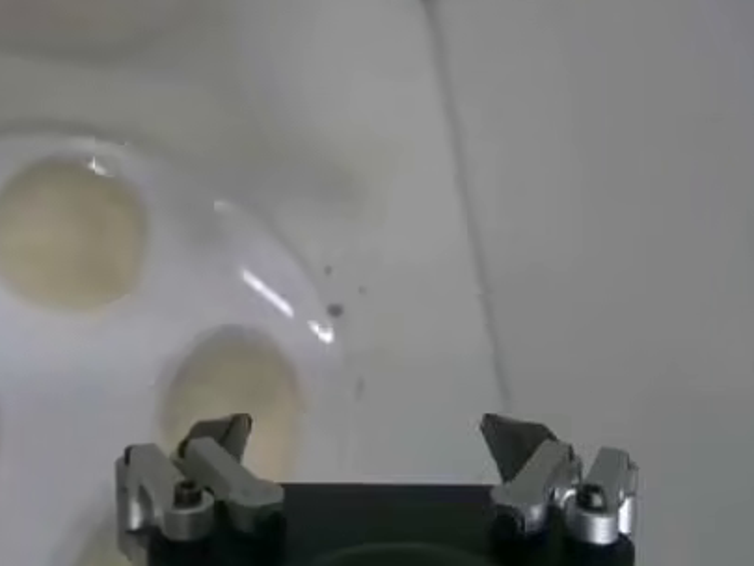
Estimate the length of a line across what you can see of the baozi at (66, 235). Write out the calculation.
Actual size ≈ 8.2 cm
Opposite edges: (56, 308), (78, 155)
Size in the image = √((78 − 56)² + (308 − 155)²) = 155 px
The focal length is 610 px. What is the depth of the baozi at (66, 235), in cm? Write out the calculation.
Depth = focal length × actual size / size in the image = 610 × 8.2 / 155 = 32.3 cm
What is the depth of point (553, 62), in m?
0.459
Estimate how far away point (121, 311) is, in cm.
33.1
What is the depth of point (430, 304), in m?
0.429
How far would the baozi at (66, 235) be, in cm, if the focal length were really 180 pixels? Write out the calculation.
Depth = focal length × actual size / size in the image = 180 × 8.2 / 155 = 9.5 cm
